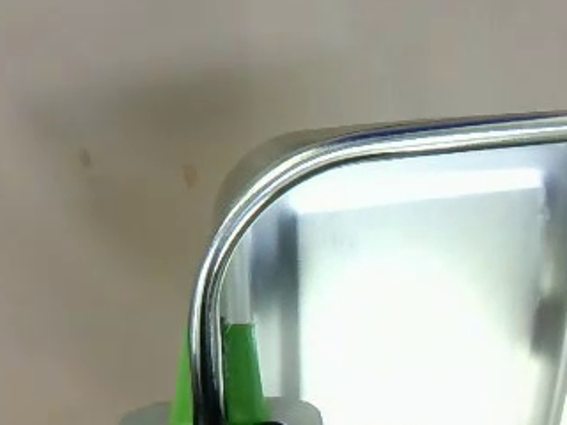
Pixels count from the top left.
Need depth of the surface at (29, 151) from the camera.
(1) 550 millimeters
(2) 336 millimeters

(2) 336 millimeters

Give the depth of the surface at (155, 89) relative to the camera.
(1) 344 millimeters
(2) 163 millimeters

(1) 344 millimeters

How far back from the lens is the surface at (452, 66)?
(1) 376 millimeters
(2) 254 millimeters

(1) 376 millimeters

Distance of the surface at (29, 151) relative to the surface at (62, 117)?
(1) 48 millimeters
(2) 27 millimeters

(2) 27 millimeters

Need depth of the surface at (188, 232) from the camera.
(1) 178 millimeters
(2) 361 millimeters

(2) 361 millimeters

